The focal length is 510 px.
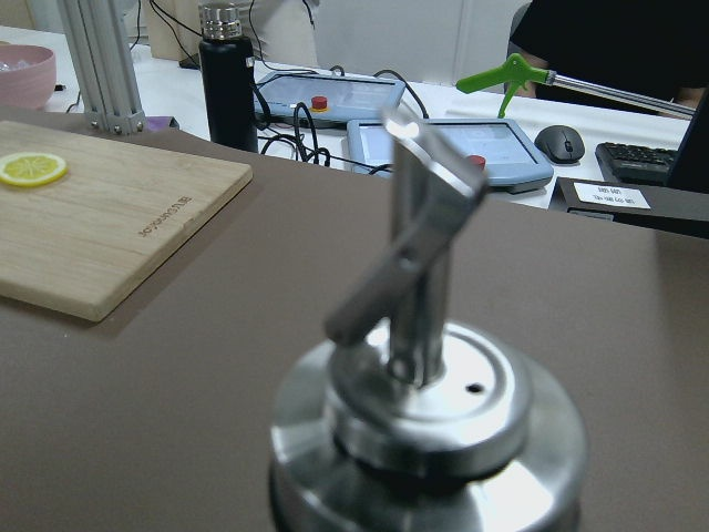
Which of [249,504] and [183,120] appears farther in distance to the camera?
[183,120]

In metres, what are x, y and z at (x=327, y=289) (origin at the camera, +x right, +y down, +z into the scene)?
(-0.022, 0.020, 0.402)

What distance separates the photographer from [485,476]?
17.4 centimetres

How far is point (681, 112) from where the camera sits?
3.002ft

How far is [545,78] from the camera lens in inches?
37.16

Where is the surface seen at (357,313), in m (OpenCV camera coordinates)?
(0.000, 0.016, 0.167)

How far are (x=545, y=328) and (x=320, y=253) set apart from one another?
19.0cm

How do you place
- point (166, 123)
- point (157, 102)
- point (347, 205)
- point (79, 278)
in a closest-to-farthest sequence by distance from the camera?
point (79, 278)
point (347, 205)
point (166, 123)
point (157, 102)

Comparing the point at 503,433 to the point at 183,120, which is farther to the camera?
the point at 183,120

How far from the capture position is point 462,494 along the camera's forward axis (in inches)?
6.70

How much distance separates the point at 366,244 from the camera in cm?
45.4

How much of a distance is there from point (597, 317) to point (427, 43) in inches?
85.28

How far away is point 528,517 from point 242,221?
0.37 meters

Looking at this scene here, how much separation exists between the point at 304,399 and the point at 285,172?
15.42 inches

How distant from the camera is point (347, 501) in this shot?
172 millimetres

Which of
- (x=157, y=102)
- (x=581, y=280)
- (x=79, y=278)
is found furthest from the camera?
(x=157, y=102)

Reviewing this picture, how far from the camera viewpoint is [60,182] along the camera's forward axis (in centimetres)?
49.3

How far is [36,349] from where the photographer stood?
341 mm

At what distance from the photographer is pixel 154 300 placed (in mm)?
385

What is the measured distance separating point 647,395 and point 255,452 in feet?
0.81

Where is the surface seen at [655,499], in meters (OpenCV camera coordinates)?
(0.159, 0.125, 0.271)

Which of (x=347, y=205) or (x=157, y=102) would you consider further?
(x=157, y=102)

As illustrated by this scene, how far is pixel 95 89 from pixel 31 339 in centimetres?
36.3
